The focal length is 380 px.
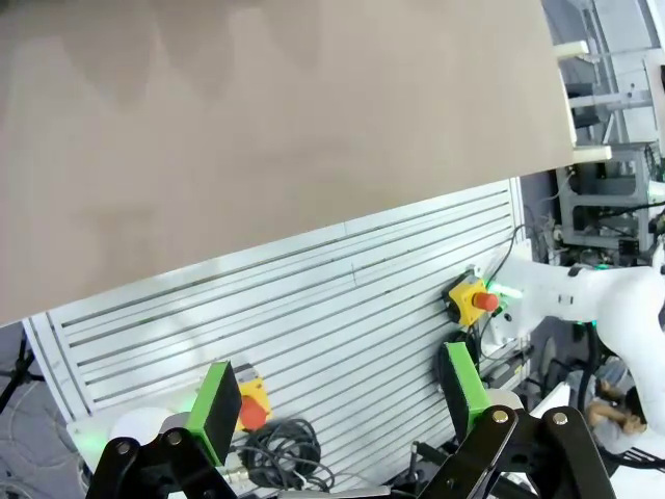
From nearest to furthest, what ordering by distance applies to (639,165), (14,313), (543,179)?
(14,313) < (639,165) < (543,179)

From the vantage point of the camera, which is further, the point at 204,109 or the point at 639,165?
the point at 639,165

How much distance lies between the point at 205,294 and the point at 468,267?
55.4 cm

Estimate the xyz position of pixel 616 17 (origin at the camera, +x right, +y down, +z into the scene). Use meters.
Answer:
(2.696, -2.294, 2.332)

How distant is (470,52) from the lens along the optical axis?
1.838 feet

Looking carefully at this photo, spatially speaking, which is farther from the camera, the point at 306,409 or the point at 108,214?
the point at 306,409

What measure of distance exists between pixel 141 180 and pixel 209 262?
200 mm

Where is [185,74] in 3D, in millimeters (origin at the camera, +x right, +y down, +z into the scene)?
(-162, -194, 349)

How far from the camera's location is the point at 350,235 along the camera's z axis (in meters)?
0.636

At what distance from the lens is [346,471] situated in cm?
69.8

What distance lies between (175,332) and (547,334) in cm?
269.4

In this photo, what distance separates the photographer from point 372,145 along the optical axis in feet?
1.568

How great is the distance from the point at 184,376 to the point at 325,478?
1.234 ft

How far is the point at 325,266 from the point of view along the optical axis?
0.620 meters

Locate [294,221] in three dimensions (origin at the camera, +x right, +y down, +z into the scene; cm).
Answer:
(-4.9, -3.9, 43.5)

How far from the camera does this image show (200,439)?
0.100 m

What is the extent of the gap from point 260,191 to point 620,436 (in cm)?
241.2

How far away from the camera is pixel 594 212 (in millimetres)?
2255

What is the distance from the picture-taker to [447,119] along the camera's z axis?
21.36 inches

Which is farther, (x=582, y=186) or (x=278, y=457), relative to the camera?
(x=582, y=186)

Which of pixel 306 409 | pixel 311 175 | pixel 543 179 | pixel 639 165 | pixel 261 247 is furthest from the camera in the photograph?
pixel 543 179

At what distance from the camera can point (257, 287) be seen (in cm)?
56.4

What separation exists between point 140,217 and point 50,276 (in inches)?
4.55
